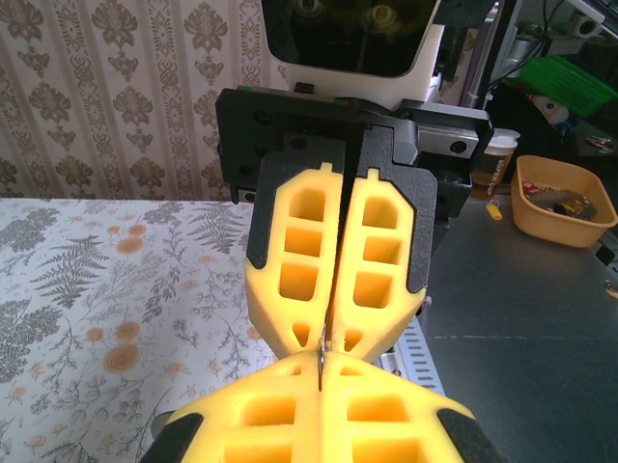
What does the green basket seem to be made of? It seems to be made of plastic.
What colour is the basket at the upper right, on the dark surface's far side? The basket at the upper right is bright green.
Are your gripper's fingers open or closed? They look closed.
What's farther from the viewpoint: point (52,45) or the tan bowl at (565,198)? the tan bowl at (565,198)
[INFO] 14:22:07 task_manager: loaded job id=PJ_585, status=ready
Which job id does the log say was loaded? The log says job id PJ_585 was loaded.
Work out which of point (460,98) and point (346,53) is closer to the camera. point (346,53)
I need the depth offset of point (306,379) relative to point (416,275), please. around -0.033 metres
